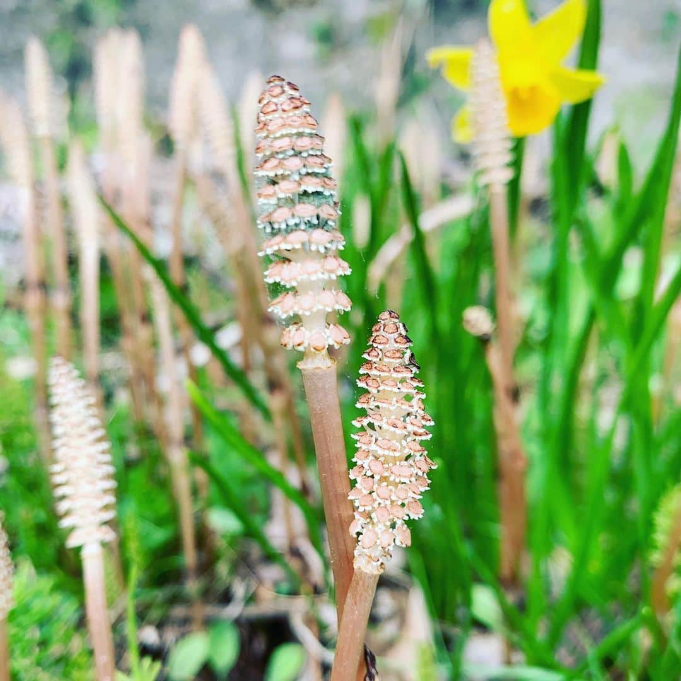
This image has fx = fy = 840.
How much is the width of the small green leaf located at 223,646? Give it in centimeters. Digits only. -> 0.7
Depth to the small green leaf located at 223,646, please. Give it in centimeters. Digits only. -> 19.5
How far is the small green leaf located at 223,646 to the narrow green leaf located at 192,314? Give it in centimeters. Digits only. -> 8.6
